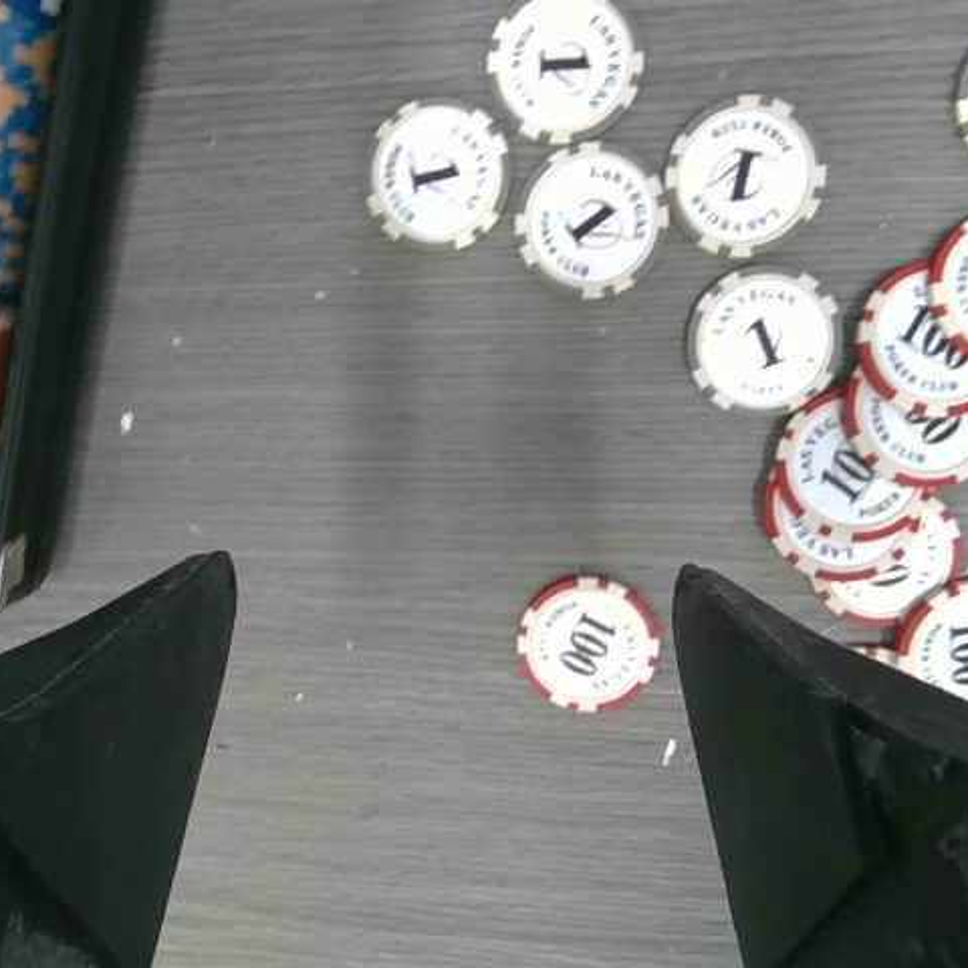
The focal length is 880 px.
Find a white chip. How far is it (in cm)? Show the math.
Position in the image: (747, 176)
Opposite edges: (679, 217), (808, 137)
Span in pixels = √((808 − 679)² + (217 − 137)²) = 152 px
Actual span ≈ 3.7 cm
Distance = focal length × actual span / span in pixels = 880 × 3.7 / 152 = 21.4 cm
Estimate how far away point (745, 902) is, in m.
0.111
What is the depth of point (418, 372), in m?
0.244
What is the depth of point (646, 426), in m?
0.238
